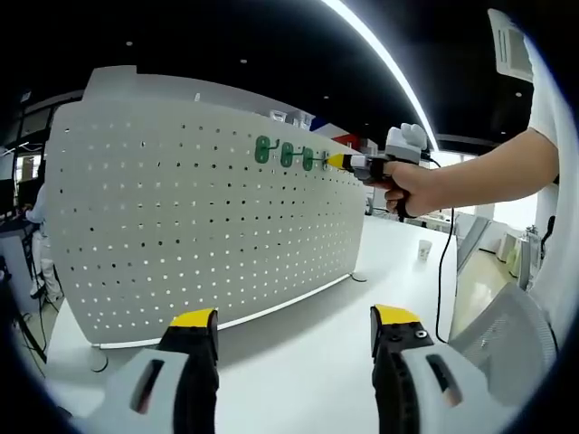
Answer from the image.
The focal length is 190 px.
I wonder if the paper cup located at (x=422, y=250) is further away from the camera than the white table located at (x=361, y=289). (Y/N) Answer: Y
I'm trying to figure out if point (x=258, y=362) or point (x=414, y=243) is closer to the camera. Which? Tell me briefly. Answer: point (x=258, y=362)
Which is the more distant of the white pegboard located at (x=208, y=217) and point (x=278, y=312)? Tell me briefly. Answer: I'd go with point (x=278, y=312).
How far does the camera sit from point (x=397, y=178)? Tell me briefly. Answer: Its depth is about 26.6 cm.
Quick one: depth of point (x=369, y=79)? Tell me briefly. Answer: 218.4 cm.
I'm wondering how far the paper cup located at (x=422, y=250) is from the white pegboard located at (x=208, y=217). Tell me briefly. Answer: 88.7 cm or so.
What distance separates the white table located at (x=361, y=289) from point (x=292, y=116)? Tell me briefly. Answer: Best guess: 290.8 cm.
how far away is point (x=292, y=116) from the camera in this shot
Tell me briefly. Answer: 271.8 cm.
